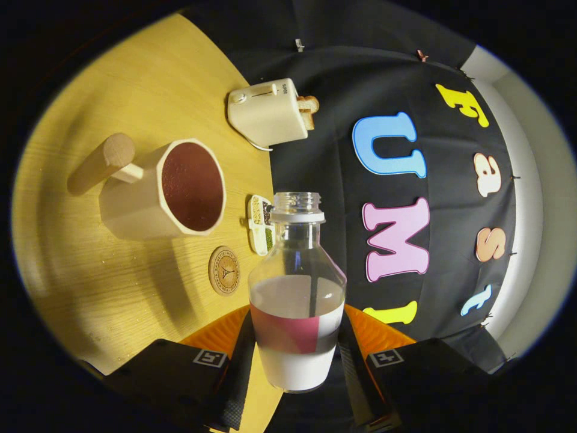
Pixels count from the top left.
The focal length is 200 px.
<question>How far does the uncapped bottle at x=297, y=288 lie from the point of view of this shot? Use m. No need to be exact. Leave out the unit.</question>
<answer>0.09</answer>
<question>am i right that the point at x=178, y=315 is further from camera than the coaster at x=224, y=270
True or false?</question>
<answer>False.</answer>
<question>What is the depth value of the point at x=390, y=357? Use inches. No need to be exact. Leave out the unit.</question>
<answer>2</answer>
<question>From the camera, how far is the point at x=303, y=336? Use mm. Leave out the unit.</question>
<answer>89</answer>
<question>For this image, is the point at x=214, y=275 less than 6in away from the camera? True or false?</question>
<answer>False.</answer>
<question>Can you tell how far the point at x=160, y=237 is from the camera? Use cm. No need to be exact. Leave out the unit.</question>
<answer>12</answer>
